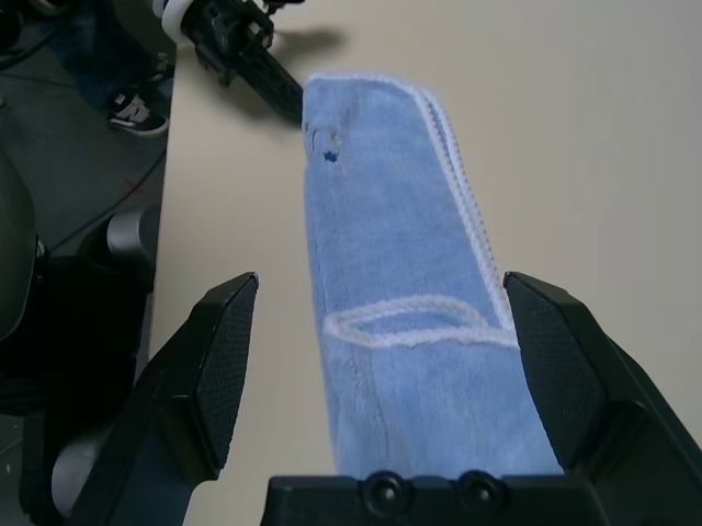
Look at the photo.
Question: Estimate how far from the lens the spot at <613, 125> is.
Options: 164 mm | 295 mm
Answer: 295 mm

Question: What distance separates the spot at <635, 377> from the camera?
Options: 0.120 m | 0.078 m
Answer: 0.078 m

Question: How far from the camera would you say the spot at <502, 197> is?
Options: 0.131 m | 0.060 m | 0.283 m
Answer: 0.283 m

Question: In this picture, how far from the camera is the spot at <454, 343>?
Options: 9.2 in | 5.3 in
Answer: 9.2 in

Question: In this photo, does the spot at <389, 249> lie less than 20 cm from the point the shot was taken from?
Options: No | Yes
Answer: No

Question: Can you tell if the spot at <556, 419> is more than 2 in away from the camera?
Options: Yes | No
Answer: Yes

